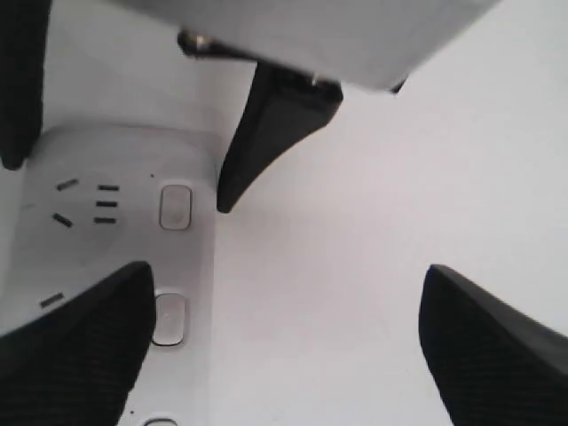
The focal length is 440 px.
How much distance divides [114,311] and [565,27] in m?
0.32

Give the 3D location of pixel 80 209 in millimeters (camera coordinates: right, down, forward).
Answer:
(-77, 6, 167)

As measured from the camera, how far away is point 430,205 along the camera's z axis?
0.757 feet

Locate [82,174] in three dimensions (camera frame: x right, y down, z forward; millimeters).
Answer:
(-78, -8, 171)

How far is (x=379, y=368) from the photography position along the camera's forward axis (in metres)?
0.20

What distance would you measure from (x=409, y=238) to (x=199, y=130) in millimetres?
118

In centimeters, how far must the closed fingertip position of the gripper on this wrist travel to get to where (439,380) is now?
4.1

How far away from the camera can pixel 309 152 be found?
223 millimetres

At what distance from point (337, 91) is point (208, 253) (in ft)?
0.27

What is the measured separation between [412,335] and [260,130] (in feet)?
0.42

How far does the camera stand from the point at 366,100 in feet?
0.78

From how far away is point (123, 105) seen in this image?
207 mm

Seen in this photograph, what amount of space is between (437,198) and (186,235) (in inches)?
5.31

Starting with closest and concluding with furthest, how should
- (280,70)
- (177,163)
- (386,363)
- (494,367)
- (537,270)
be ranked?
(494,367)
(280,70)
(177,163)
(386,363)
(537,270)

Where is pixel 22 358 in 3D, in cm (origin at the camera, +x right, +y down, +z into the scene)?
(-4.0, 2.5, 6.8)

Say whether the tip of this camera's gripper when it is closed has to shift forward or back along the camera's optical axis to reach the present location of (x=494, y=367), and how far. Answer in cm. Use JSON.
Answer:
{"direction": "back", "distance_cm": 3.6}

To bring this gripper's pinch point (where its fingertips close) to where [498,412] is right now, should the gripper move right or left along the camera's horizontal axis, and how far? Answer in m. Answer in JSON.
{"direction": "right", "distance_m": 0.038}

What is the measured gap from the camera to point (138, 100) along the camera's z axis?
20.9cm

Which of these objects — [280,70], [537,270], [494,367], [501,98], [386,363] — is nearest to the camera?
[494,367]

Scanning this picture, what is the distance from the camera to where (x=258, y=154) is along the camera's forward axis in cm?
15.9

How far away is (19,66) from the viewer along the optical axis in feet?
0.47

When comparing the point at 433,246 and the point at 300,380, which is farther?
the point at 433,246

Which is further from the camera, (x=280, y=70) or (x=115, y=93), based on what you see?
(x=115, y=93)

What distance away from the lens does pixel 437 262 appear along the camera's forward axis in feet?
0.73

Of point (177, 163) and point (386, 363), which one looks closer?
point (177, 163)

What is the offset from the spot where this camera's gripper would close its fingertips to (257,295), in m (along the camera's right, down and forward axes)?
(-0.013, 0.012, 0.079)

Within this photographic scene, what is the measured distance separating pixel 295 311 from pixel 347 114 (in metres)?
0.11
